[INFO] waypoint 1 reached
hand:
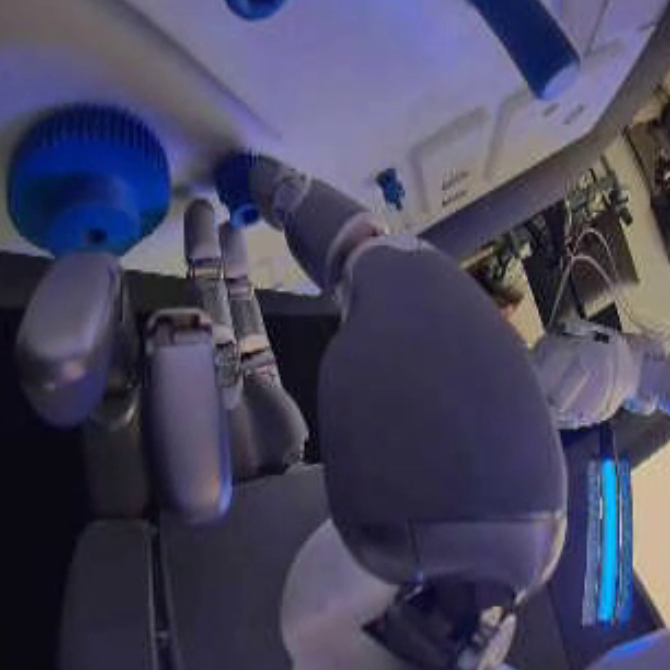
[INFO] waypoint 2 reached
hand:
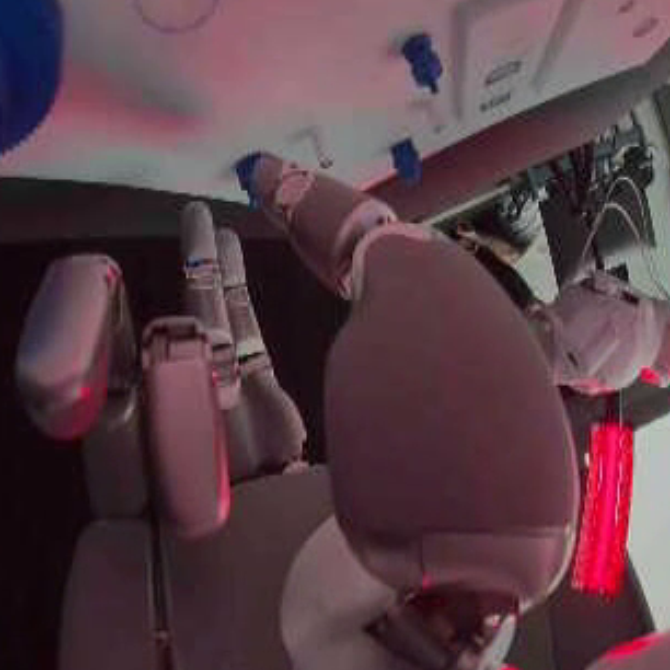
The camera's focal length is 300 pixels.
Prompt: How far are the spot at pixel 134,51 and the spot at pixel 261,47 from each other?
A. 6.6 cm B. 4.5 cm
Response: B. 4.5 cm

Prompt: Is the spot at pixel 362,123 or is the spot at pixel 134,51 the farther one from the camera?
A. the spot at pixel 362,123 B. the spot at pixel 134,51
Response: A. the spot at pixel 362,123

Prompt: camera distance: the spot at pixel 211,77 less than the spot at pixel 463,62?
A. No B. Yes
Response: B. Yes

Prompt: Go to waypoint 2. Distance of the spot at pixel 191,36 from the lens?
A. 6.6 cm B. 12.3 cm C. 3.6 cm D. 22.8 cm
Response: A. 6.6 cm

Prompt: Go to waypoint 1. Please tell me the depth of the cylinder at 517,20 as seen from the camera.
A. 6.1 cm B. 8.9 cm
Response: A. 6.1 cm

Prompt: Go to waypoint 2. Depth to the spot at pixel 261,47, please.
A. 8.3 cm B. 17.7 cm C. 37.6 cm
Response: A. 8.3 cm

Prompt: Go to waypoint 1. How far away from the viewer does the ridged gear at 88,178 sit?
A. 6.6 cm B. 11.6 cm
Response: A. 6.6 cm

